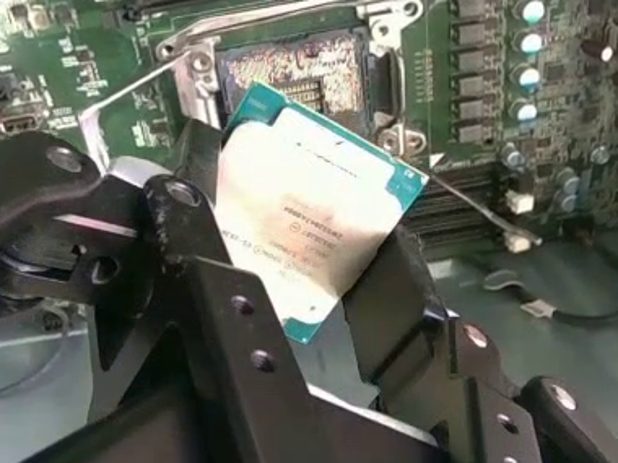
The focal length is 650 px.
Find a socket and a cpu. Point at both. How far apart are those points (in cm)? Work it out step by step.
Socket: at (295, 73), depth ≈ 25.6 cm
Cpu: at (309, 212), depth ≈ 14.7 cm
Gap across the image ≈ 6.0 cm
Depth gap = 25.6 - 14.7 = 10.9 cm
Total distance = √(gap across the image² + depth gap²) = √(6.0² + 10.9²) = 12.4 cm
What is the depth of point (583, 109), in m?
0.275
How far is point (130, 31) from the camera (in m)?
0.248
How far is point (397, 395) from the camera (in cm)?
12.5
